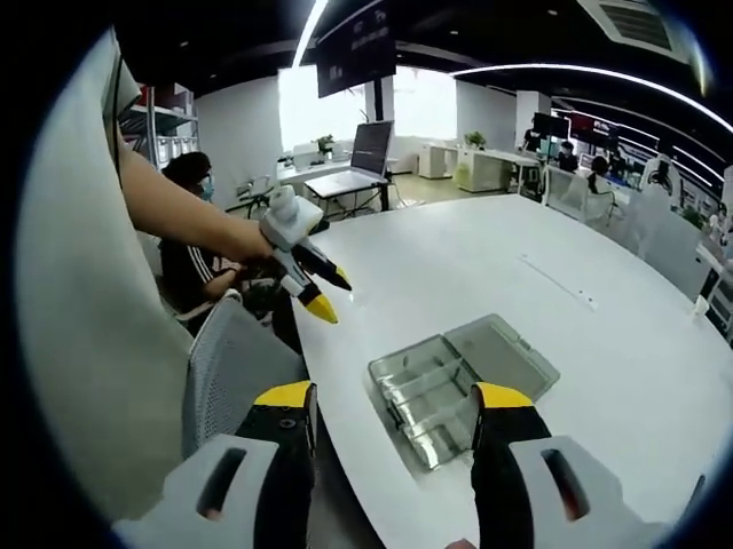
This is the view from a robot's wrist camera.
[request] depth from camera for the laptop at pixel <367, 154>
I need it in meters.
[reply] 0.96
[request] Can you measure the spot at <496, 292> to the laptop at pixel <367, 154>? I need it in meters.
[reply] 0.81
[request] From the camera, how far is the spot at <410, 187>? I need it in meters.
[reply] 3.99
